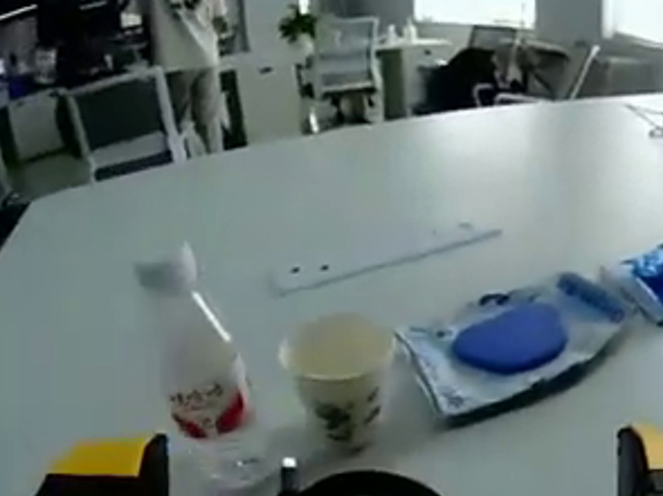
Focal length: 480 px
1. With pixel x growing to the right, is the x of the paper cup minus the x of the blue disc positive or negative?
Negative.
2. To pan the camera from the blue disc toward the paper cup, which way should it turn, left or right?
Left.
